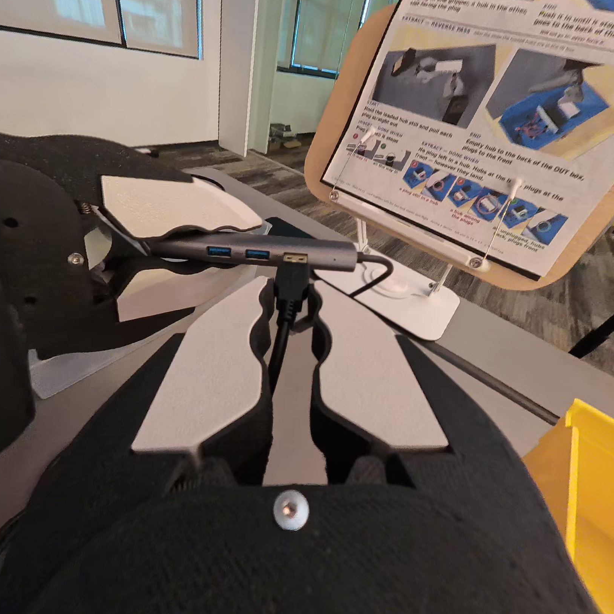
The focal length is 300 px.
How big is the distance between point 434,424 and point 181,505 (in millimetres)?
54

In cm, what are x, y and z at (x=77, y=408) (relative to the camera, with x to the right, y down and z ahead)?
(-20.6, 9.0, 26.5)

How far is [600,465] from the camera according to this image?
27.2cm

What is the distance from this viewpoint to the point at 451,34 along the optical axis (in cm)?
33.0

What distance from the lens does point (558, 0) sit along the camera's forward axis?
294mm

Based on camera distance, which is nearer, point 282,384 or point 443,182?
point 282,384

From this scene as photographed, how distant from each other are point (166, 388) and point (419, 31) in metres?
0.46

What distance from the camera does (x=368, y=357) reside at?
3.45 inches

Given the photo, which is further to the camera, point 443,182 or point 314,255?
point 443,182

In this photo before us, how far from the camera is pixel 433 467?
6.2 centimetres

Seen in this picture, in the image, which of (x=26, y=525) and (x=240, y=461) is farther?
(x=240, y=461)

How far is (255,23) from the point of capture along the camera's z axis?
2.51m

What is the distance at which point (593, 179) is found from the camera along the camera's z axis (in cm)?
29.9

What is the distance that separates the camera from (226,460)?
0.227 ft

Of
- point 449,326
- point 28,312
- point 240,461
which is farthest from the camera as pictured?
point 449,326

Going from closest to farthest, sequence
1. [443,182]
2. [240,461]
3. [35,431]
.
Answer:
1. [240,461]
2. [35,431]
3. [443,182]

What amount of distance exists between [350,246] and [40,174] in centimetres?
13.4

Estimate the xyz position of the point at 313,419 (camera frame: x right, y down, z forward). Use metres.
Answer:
(0.001, 0.027, 0.075)

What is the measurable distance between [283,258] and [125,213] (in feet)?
0.25

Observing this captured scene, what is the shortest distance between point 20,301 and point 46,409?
209 millimetres

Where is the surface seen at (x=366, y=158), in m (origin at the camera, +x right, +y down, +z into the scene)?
(0.075, -0.193, 0.390)

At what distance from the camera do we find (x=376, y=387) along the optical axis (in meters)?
0.08

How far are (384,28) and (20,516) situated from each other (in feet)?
1.91
